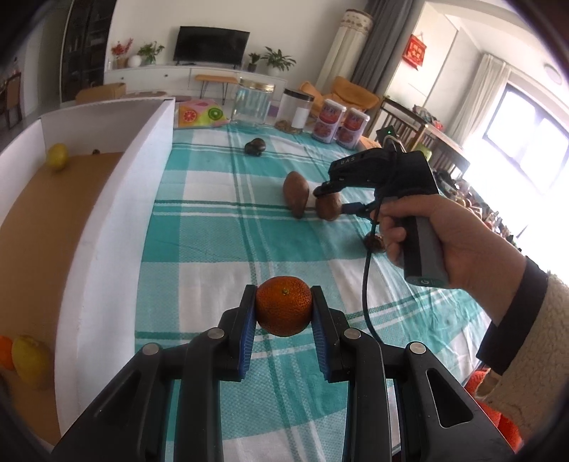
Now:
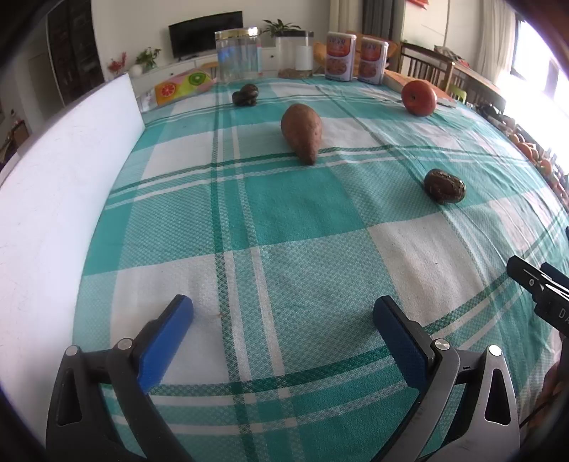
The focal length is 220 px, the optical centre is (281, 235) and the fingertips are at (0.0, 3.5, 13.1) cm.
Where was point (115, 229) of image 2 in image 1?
[169, 233]
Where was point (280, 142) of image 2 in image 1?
[279, 197]
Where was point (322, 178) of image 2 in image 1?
[305, 228]
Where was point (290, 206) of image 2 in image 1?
[287, 242]
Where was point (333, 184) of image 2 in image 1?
[311, 233]
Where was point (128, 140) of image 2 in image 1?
[164, 159]
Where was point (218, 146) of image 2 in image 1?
[239, 189]
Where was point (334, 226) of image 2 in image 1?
[310, 257]
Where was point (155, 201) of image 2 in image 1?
[199, 220]
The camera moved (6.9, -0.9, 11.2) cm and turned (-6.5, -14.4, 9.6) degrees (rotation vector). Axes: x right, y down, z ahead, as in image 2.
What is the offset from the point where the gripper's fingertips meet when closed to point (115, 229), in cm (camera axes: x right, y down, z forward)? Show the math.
Match in image 1: (169, 233)
Lens distortion: too large to triangulate
Estimated depth: about 14.6 cm
Right of the camera: about -13.9 cm
Down from the camera: about -0.5 cm
From the fingertips = (right, down, depth) - fingertips = (-13.9, -0.5, 14.6) - (0.0, 3.5, 13.1) = (-13.9, -4.0, 1.5) cm
Would the fingertips close on that exact spot? no
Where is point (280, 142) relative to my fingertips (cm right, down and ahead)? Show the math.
Match in image 1: (279, 197)
Lens distortion: small
Without the rotation = (279, 197) rotated by (6.5, 14.4, -9.6) degrees = (327, 165)
Disparity in x = 327 - 280 = 47 px
Pixels from centre = 327 - 281 = 46 px
Depth = (focal length * move right - pixels from centre * move ahead) / disparity = (220 * 6.9 - 46 * 11.2) / 47 = (1518 - 515.2) / 47 = 1002.8 / 47 = 21.3 cm
Right of the camera: about -0.1 cm
Down from the camera: about -9.6 cm
From the fingertips = (right, down, depth) - fingertips = (-0.1, -9.6, 21.3) - (0.0, 3.5, 13.1) = (-0.1, -13.1, 8.2) cm
Would the fingertips close on that exact spot? no
